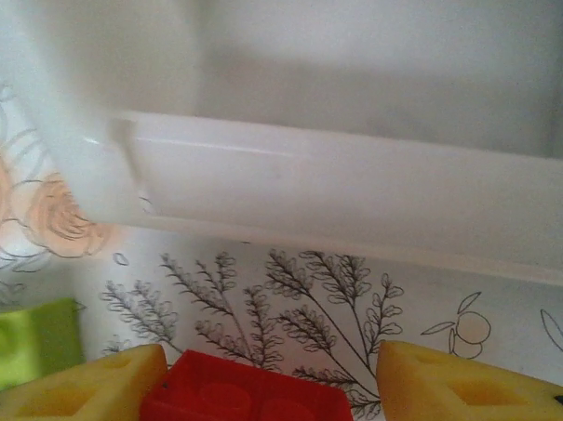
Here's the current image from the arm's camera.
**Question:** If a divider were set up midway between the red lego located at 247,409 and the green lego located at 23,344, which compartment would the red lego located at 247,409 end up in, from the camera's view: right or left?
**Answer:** Right.

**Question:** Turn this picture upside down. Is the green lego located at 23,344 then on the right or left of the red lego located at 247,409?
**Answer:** Right.

